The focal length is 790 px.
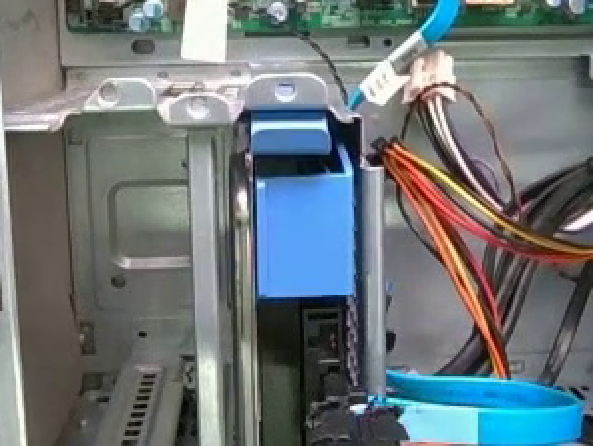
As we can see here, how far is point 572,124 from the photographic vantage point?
0.329 meters

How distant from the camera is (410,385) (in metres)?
0.210

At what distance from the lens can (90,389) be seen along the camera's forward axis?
327 millimetres

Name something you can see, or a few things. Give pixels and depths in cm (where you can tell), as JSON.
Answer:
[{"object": "disk", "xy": [303, 229], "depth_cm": 17.2}, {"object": "flat blue cable", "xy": [480, 413]}]

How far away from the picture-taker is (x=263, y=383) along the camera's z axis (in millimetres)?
185

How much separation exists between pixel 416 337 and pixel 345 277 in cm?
18.0

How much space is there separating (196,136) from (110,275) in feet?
0.586

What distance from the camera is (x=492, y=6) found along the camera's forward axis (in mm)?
304

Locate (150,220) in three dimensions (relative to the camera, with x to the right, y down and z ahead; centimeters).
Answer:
(-6.1, -0.2, 33.1)

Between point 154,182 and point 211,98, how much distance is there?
168 mm

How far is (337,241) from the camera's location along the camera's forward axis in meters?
0.174

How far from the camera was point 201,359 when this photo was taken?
18.2 centimetres

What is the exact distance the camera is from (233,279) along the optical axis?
18.1 centimetres

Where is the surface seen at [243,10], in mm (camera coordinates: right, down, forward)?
(-20, -82, 299)

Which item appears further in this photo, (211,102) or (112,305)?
(112,305)

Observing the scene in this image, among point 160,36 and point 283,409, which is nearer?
point 283,409

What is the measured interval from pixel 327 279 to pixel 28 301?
12.6 centimetres

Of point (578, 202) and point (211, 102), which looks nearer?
point (211, 102)
